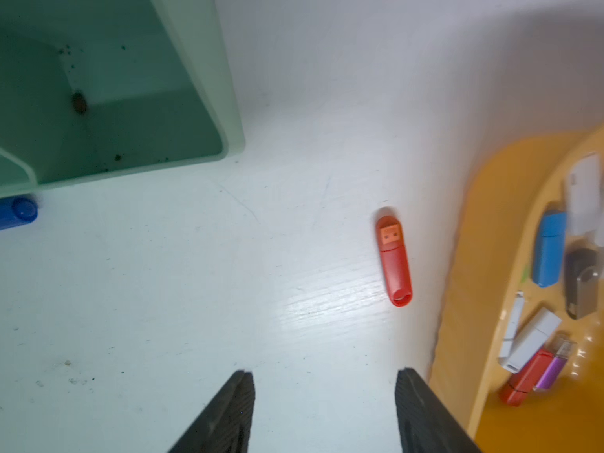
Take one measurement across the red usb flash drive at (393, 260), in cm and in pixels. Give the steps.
Actual size: about 6.5 cm
Edges: (385, 215), (402, 306)
Size in the image = sqrt((402 - 385)^2 + (306 - 215)^2) = 93 px
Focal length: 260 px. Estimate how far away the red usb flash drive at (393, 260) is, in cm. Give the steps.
Depth = focal length * actual size / size in the image = 260 * 6.5 / 93 = 18.2 cm
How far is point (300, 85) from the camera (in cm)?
14.8
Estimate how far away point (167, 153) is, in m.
0.150
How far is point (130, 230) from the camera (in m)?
0.163
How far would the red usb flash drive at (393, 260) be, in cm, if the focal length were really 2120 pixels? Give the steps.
Depth = focal length * actual size / size in the image = 2120 * 6.5 / 93 = 148.2 cm
